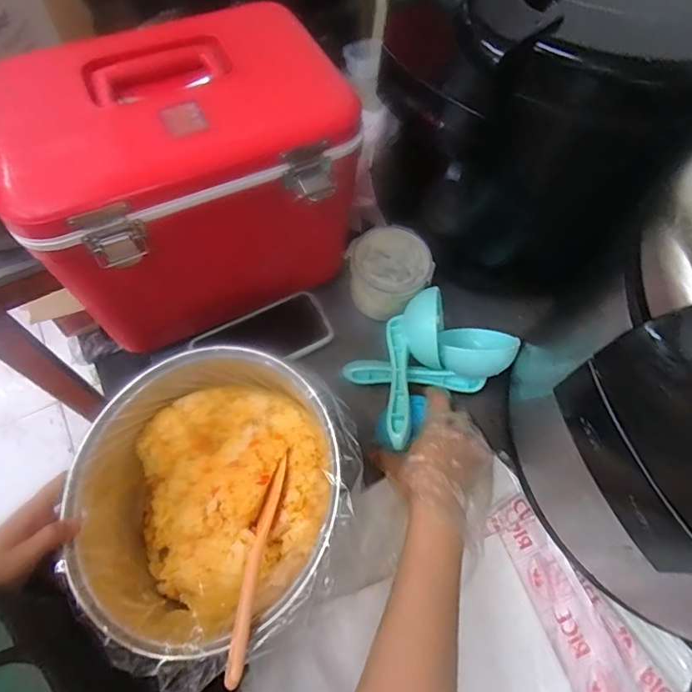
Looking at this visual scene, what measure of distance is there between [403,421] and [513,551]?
17.2cm

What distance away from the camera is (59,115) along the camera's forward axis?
0.388m

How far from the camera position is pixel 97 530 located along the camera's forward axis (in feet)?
1.425

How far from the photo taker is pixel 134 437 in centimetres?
47.3

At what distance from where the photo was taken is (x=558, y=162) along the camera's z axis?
0.489 meters

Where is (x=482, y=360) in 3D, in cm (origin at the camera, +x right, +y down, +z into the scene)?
(16.0, 1.3, 57.3)

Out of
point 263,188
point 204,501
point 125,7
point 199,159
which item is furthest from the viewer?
point 125,7

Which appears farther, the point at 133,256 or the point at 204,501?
the point at 204,501

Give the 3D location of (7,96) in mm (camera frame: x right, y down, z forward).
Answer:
(-310, -229, 396)

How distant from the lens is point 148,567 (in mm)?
487

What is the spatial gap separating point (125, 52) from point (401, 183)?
0.342 metres

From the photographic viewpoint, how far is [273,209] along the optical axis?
43.5 centimetres

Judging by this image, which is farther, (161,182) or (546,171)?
(546,171)

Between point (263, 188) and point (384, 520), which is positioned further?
point (384, 520)

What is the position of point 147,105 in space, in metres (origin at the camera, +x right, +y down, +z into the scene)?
(-0.180, -0.218, 0.397)

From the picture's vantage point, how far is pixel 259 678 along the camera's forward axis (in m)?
0.471

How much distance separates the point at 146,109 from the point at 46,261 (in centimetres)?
15.8

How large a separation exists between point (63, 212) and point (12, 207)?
0.041 m

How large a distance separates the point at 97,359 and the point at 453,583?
1.309 meters

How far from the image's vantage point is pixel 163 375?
17.91 inches

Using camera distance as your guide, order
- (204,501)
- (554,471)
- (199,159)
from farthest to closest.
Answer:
(554,471) > (204,501) > (199,159)

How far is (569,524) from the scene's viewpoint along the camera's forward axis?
0.516 metres

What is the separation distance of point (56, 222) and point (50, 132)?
0.317ft
